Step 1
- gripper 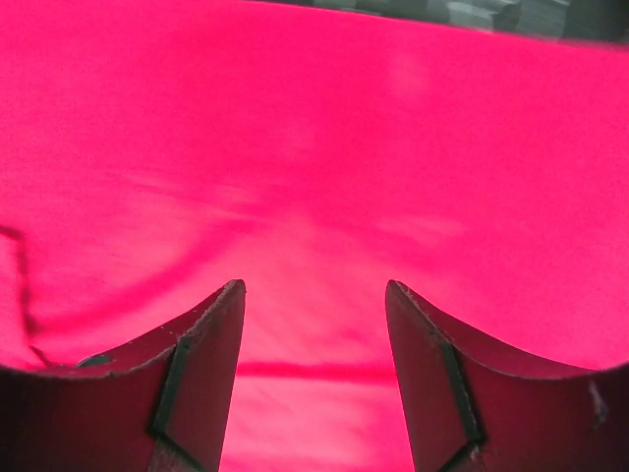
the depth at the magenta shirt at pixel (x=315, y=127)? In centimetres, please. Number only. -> 22.3
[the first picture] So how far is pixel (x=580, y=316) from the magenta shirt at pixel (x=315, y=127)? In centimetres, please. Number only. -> 23.4
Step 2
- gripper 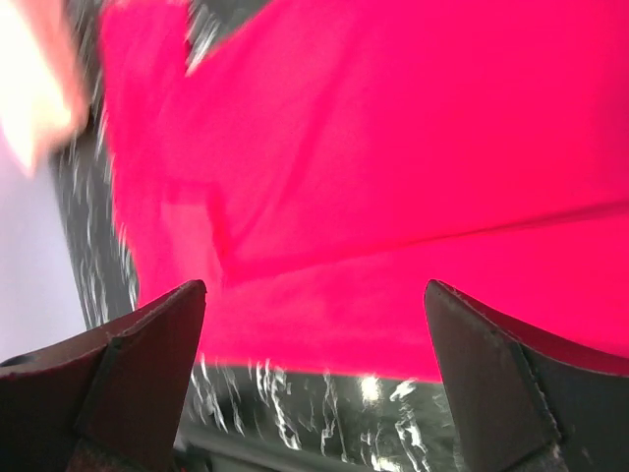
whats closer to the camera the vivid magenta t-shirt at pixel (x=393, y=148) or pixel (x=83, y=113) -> vivid magenta t-shirt at pixel (x=393, y=148)
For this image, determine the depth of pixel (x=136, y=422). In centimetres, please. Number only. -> 9.3
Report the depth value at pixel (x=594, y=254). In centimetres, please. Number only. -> 21.3
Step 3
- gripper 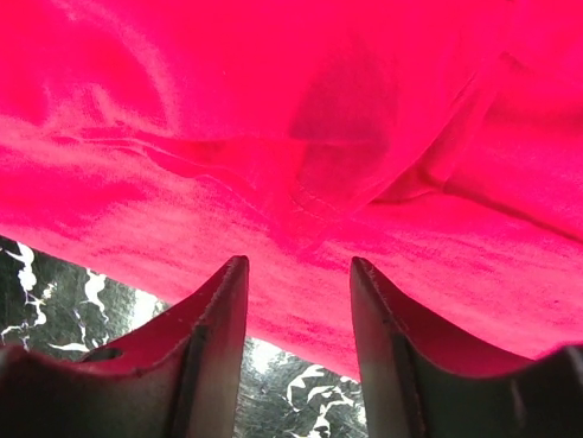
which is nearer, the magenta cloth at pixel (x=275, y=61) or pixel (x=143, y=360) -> pixel (x=143, y=360)
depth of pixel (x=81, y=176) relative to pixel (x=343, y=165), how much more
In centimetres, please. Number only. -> 3.9
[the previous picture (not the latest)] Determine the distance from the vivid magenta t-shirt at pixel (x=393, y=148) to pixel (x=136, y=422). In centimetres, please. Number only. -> 24.0
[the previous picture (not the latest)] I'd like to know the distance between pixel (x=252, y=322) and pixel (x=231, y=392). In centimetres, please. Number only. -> 11.7
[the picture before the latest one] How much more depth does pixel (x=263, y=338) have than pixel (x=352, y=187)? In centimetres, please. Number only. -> 9.2
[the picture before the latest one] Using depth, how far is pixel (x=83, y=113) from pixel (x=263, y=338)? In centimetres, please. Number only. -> 45.9
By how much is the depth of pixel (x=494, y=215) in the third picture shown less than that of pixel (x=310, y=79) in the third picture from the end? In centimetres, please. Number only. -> 6.5
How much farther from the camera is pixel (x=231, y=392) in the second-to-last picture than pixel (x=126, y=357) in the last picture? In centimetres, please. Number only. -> 38.7
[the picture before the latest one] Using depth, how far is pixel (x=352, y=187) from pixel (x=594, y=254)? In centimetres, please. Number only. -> 16.6
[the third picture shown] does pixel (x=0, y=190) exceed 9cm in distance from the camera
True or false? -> true
